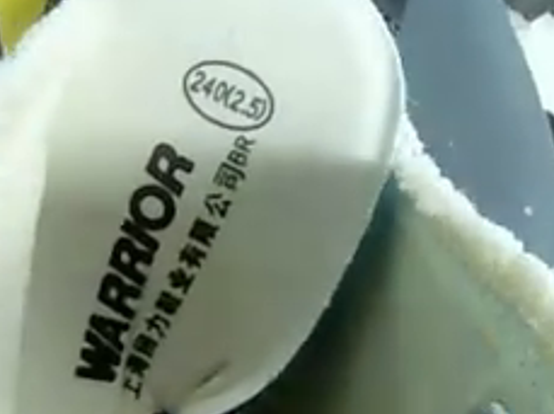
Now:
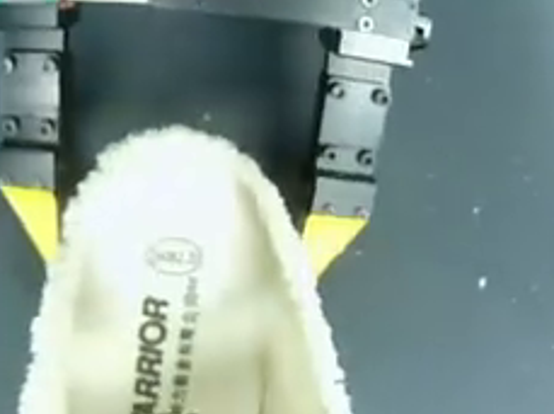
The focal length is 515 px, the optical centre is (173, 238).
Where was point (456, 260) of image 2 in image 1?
[476, 180]
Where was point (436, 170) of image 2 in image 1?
[448, 92]
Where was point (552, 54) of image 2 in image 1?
[516, 34]
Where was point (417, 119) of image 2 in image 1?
[426, 45]
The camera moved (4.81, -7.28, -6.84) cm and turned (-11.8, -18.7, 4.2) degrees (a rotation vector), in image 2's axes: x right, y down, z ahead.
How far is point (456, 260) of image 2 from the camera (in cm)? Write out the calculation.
In image 1: (476, 180)
Lens distortion: too large to triangulate
Depth ≈ 18.8 cm
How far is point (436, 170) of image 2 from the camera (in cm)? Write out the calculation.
In image 1: (448, 92)
Lens distortion: too large to triangulate
Depth ≈ 18.9 cm
